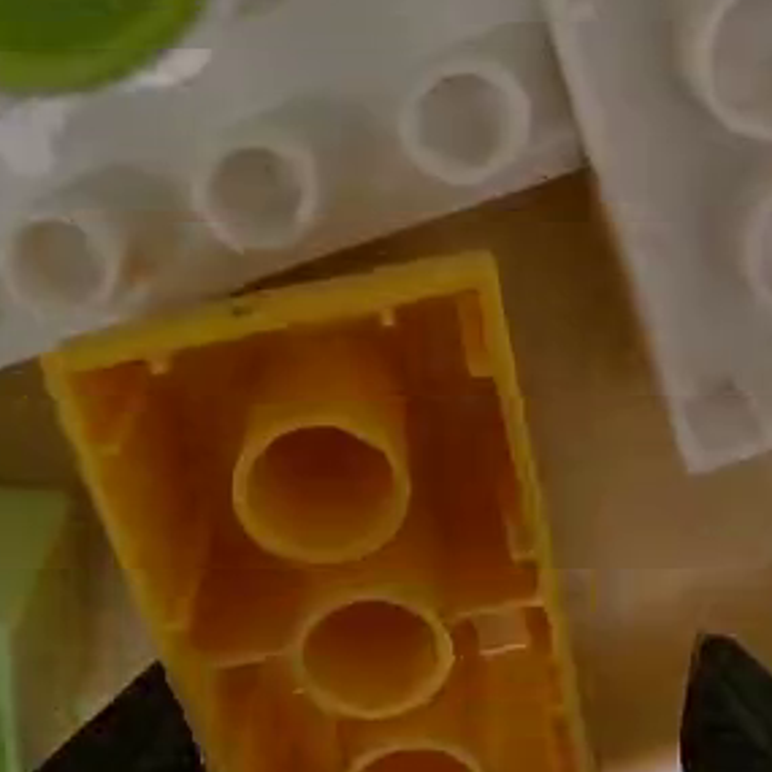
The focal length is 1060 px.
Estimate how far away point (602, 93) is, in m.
0.079
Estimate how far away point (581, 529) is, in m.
0.107
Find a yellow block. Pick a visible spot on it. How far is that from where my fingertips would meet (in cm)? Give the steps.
Where the fingertips would meet: pixel (446, 702), depth ≈ 9.5 cm
Yellow block: pixel (486, 716), depth ≈ 9.4 cm
Ahead = object depth − fingertip depth = 9.4 − 9.5 = -0.1 cm
Right of the fingertips ≈ 0.4 cm
Down from the fingertips ≈ 0.1 cm
Total distance = √(ahead² + right² + down²) = √((-0.1)² + 0.4² + 0.1²) = 0.4 cm
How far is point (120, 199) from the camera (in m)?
0.080
